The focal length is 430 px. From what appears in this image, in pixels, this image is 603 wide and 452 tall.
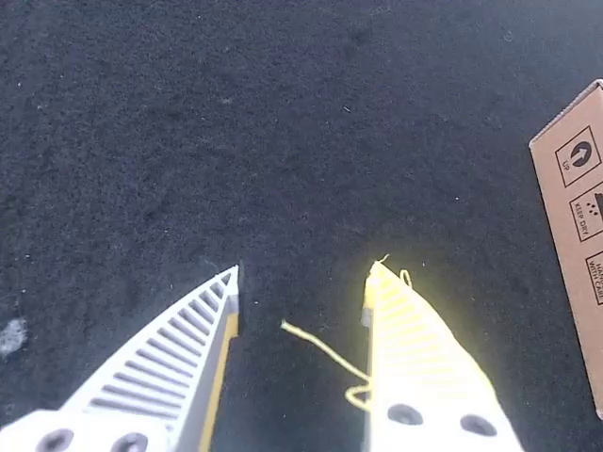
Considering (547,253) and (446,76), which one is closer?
(547,253)

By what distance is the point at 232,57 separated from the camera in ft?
0.778

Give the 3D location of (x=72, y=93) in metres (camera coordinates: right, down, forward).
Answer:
(-0.105, -0.061, 0.206)

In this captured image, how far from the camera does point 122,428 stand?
6.7cm

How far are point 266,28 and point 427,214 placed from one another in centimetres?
14.3

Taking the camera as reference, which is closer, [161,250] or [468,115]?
[161,250]

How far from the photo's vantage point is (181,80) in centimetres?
22.3

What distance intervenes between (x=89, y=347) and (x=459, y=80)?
24.8 cm

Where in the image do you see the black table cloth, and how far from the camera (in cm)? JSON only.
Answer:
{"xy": [188, 140], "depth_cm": 20.7}

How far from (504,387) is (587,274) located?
0.226 feet

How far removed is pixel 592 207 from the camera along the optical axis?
201mm

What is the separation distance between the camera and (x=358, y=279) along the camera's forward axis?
192 mm

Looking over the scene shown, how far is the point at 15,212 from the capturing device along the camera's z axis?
0.575 feet

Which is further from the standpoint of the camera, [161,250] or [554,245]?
[554,245]

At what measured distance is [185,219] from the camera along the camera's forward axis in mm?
188

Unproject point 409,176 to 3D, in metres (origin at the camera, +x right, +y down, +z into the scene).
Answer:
(0.062, -0.023, 0.224)

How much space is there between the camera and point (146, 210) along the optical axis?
0.613 ft

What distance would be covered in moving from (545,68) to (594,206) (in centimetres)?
13.6
